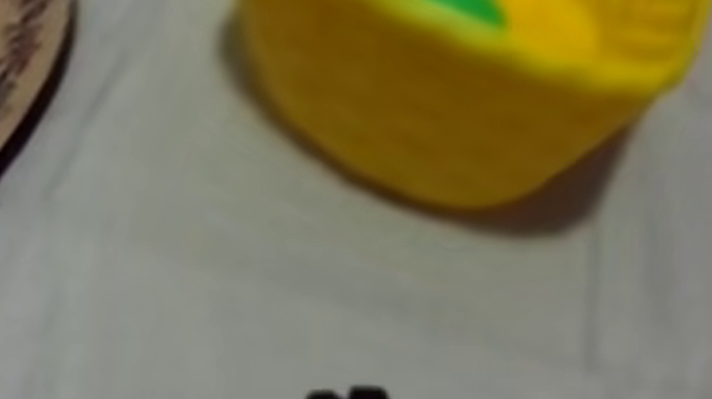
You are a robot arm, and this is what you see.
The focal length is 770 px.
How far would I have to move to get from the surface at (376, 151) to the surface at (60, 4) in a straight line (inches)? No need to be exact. 6 inches
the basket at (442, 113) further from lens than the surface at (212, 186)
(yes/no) No
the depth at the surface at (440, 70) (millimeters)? 236 millimeters
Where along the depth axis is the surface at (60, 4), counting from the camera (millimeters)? 323 millimeters
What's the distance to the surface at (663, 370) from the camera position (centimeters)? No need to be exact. 29 centimeters
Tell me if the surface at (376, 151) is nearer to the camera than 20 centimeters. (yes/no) No
